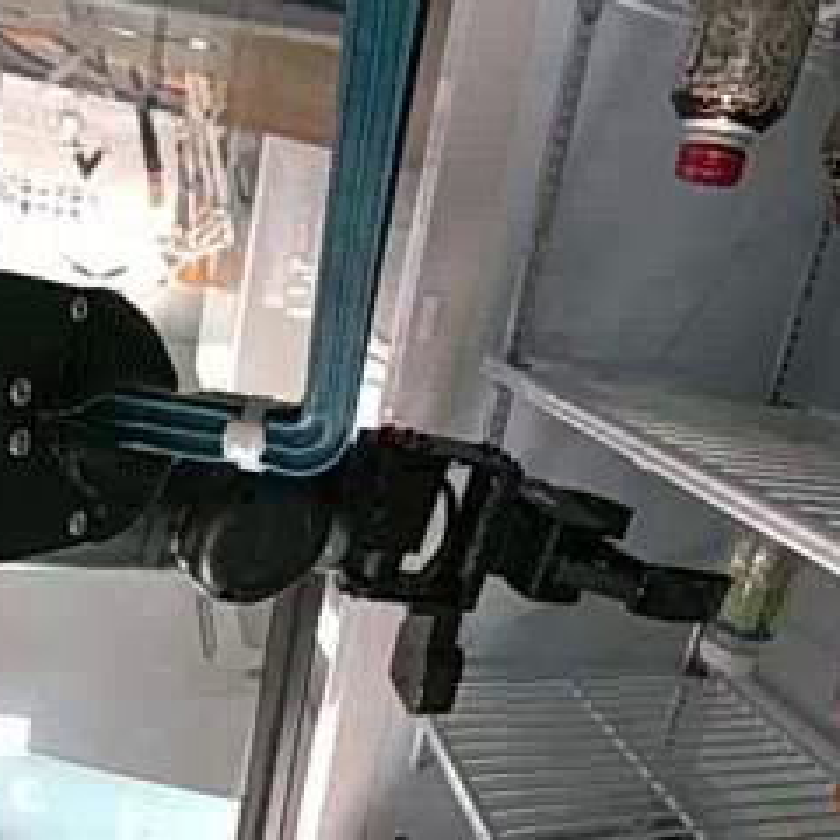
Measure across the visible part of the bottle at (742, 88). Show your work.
True size ~ 5.9 cm
Opposite edges: (680, 74), (789, 100)
Size in the image = sqrt((789 - 680)**2 + (100 - 74)**2) = 112 px
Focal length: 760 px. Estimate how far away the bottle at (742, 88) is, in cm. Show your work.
Distance from the camera = focal length * true size / size in the image = 760 * 5.9 / 112 = 40.0 cm
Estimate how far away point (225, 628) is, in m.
0.717
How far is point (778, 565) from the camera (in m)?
0.529
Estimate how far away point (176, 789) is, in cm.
75.7
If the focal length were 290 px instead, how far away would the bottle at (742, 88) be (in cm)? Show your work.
Distance from the camera = focal length * true size / size in the image = 290 * 5.9 / 112 = 15.3 cm
